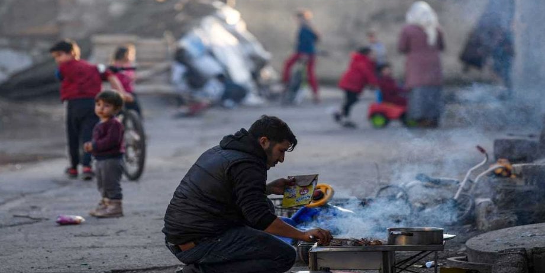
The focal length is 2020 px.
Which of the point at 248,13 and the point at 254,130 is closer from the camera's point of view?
the point at 254,130

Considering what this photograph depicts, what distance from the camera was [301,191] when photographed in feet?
38.5

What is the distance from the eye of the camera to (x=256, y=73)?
175 feet

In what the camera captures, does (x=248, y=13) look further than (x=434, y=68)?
Yes

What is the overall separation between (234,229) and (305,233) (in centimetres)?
47

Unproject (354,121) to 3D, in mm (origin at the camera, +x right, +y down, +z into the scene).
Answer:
(1541, -288, 37932)

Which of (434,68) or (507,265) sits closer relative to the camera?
(507,265)

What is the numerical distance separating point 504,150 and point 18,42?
37332mm

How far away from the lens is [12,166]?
28201 millimetres

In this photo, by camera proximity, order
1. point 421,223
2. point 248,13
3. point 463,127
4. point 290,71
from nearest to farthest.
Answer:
1. point 421,223
2. point 463,127
3. point 290,71
4. point 248,13

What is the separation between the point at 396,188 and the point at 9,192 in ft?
23.1

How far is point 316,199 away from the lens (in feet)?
44.4

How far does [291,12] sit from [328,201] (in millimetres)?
49035

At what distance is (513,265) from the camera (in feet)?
36.4

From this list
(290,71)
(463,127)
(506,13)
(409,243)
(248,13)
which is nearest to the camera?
(409,243)

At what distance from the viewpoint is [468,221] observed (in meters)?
15.5

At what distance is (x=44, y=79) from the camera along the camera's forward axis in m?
51.1

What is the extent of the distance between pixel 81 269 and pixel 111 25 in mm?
40413

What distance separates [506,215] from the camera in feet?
48.9

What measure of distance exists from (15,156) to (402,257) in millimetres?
17832

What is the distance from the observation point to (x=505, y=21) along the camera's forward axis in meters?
39.6

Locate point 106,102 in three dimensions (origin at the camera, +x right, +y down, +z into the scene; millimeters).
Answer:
(-1509, -311, 18349)

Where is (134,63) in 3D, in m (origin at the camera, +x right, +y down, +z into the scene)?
(-3.19, -1.69, 46.55)
